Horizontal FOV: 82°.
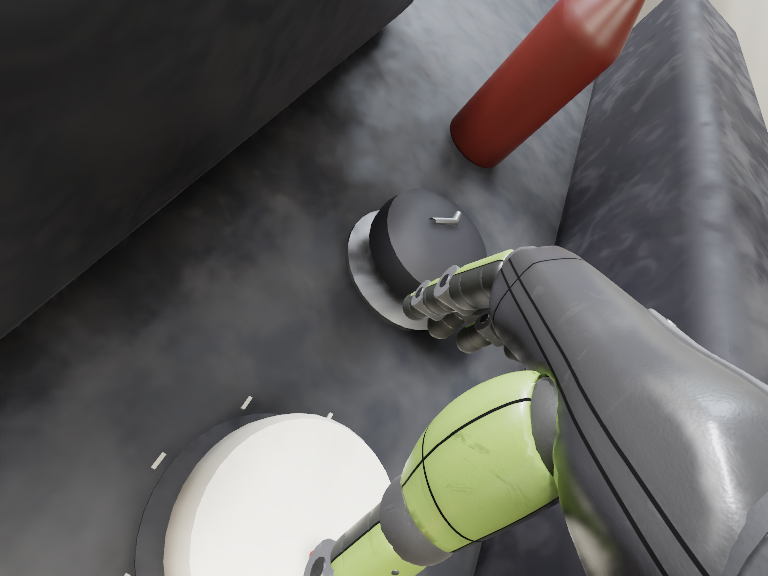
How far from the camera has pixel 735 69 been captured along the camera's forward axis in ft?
2.007

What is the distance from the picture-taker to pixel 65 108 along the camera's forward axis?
0.130 metres

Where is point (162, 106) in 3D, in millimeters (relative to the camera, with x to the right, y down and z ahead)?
(-89, -73, 178)

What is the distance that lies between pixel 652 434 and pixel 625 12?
424mm

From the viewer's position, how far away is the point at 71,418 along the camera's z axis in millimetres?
226

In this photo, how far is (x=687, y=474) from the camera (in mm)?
64

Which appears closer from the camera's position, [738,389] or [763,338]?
[738,389]

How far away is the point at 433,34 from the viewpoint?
0.589 meters

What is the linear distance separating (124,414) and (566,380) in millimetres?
236

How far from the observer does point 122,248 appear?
273mm

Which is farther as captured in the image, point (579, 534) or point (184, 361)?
point (184, 361)

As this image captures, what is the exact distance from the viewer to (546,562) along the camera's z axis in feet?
0.836

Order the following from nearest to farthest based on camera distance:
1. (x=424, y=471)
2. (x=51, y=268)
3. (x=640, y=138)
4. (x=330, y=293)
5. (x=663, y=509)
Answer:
1. (x=663, y=509)
2. (x=424, y=471)
3. (x=51, y=268)
4. (x=330, y=293)
5. (x=640, y=138)

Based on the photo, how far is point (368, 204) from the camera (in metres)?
0.397

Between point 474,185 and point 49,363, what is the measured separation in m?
0.410

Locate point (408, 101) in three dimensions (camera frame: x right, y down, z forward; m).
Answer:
(0.027, -0.208, 0.495)

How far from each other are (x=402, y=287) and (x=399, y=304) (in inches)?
1.32

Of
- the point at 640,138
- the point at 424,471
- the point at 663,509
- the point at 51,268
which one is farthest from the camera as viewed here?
the point at 640,138

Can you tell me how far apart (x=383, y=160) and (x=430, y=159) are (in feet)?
0.213

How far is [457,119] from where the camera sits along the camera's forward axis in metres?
0.498

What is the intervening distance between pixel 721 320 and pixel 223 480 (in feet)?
0.965

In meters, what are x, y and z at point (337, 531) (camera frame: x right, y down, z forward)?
(-0.021, 0.109, 0.198)
